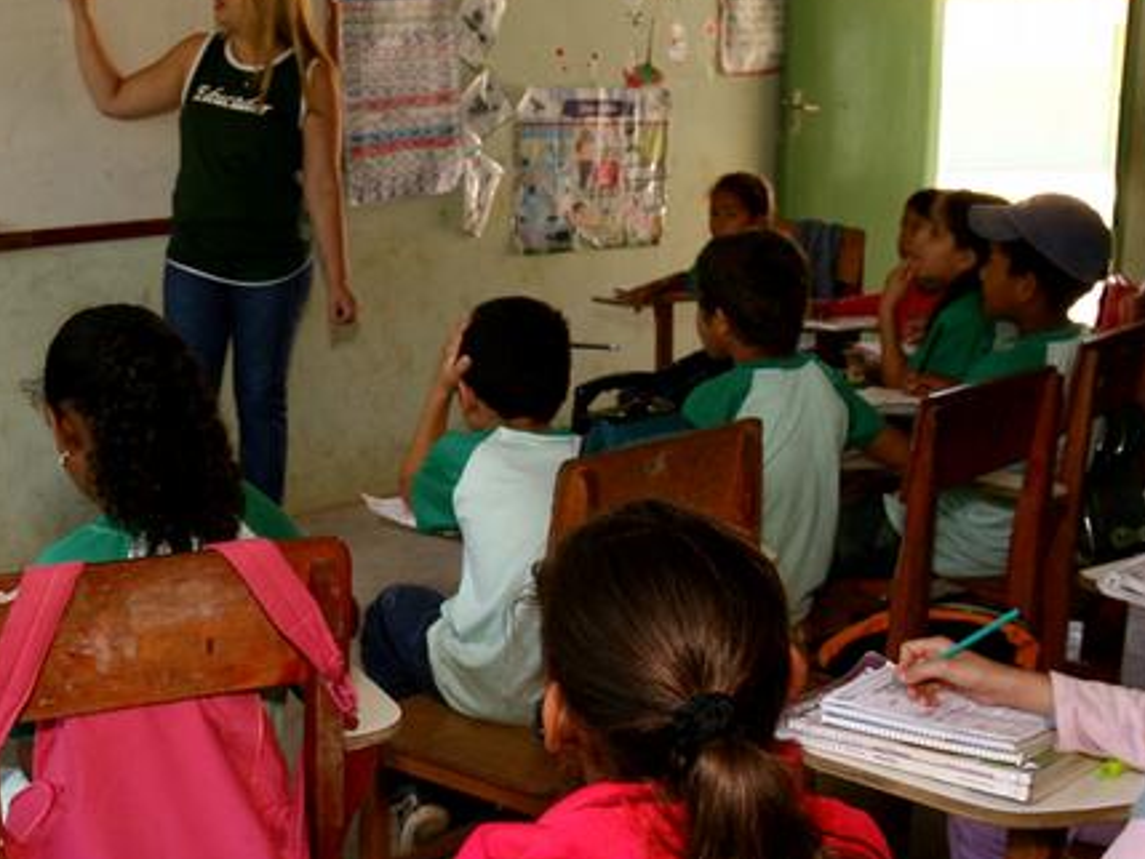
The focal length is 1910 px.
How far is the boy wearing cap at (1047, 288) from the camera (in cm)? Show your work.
Endpoints: (1037, 195), (1037, 370)
Actual size ≈ 33.0 cm
Size in pixels = 370 − 195 = 175 px
Distance from the camera = focal length × actual size / size in pixels = 1910 × 33.0 / 175 = 360.2 cm
